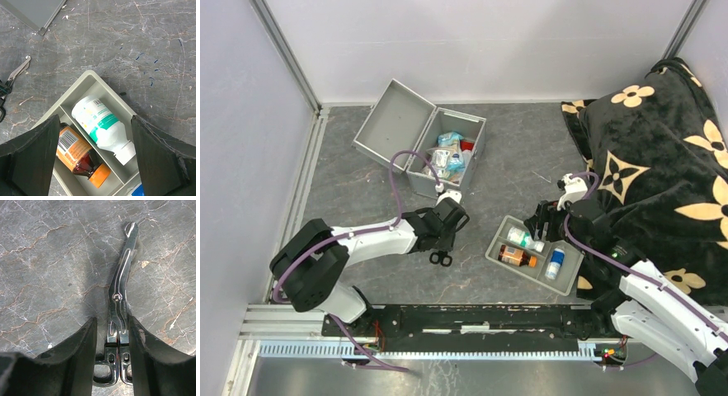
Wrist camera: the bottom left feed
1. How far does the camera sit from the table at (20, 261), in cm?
~14.1 cm
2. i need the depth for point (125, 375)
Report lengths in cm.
~16.4 cm
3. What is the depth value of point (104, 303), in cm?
~14.7 cm
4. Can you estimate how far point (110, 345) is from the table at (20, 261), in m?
~0.101 m
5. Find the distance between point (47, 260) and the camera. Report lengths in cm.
~13.9 cm
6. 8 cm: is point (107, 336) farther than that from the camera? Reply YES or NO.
YES
